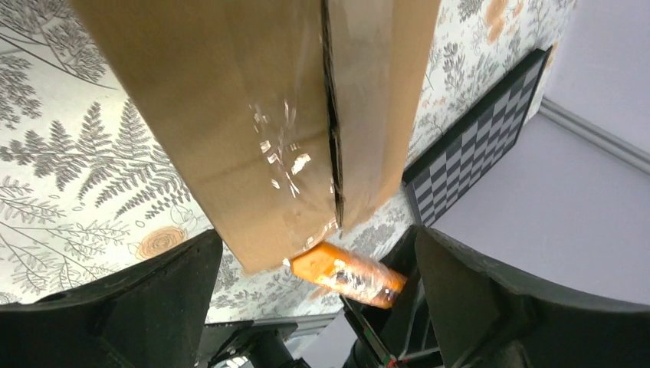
How far does the camera sit from pixel (x=503, y=310)?
Answer:
2.8 inches.
How far does the camera sit from pixel (x=164, y=215)?
Answer:
10.3 inches.
How far does the camera sit from pixel (x=448, y=191)?
Answer:
26.4 inches.
How far does the camera sit from pixel (x=36, y=245)?
Answer:
8.2 inches.
